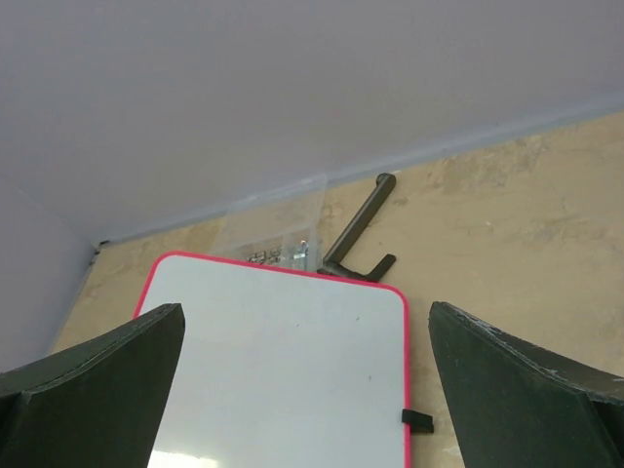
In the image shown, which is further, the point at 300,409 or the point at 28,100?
the point at 28,100

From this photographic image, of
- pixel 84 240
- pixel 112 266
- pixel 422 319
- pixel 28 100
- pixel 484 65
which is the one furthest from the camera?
pixel 84 240

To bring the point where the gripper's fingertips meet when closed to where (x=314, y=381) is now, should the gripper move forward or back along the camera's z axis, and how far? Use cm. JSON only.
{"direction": "forward", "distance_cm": 29.1}

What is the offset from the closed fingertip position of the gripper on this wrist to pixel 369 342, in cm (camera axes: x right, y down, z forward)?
(6.5, 9.0, 31.0)

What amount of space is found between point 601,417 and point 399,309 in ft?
1.429

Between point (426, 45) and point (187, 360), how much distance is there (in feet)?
1.595

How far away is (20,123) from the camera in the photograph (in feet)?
2.445

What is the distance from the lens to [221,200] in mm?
844

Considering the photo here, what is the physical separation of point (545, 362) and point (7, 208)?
1.030 metres

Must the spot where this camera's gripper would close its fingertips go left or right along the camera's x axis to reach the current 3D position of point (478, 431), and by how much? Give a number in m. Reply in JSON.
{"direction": "right", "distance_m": 0.042}

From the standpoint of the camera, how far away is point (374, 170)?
713mm

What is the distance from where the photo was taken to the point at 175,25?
57.7 centimetres

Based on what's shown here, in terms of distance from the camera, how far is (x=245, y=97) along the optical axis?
651mm

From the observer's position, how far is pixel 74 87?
67.3 cm

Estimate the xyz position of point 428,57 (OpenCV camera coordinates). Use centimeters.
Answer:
(15.6, -23.8, 57.0)

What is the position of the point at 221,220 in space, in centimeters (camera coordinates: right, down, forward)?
(-17.6, -2.5, 82.4)

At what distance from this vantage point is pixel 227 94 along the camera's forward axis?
0.650m

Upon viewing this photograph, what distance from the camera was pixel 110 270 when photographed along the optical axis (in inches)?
35.30

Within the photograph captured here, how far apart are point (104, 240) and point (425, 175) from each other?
76.3cm

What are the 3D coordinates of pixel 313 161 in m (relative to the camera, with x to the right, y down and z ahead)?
(0.002, -0.126, 0.738)

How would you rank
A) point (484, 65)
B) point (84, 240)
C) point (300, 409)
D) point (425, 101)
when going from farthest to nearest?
point (84, 240)
point (425, 101)
point (484, 65)
point (300, 409)

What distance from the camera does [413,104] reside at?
628 mm

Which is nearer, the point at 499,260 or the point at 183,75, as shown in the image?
the point at 499,260

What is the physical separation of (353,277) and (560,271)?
241 mm

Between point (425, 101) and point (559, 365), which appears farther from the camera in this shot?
point (425, 101)

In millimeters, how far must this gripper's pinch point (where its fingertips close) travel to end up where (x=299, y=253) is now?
488

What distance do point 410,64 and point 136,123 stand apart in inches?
17.96
